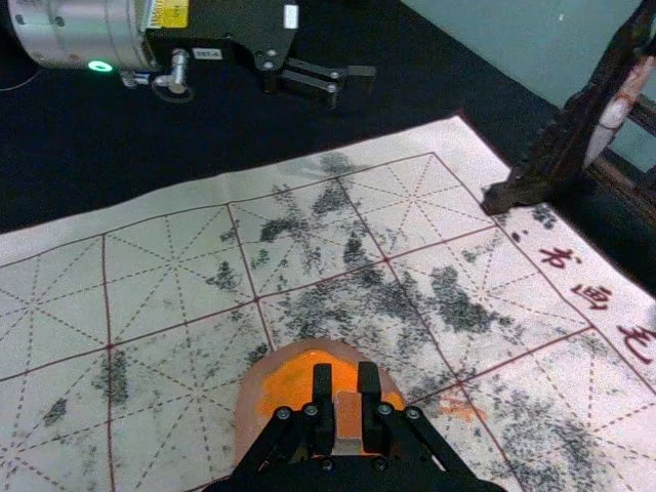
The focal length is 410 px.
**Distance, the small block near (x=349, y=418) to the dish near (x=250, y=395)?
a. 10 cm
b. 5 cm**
a

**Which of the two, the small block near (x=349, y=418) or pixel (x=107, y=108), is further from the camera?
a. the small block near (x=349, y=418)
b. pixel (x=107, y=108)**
b

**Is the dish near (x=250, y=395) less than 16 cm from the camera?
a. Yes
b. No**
b

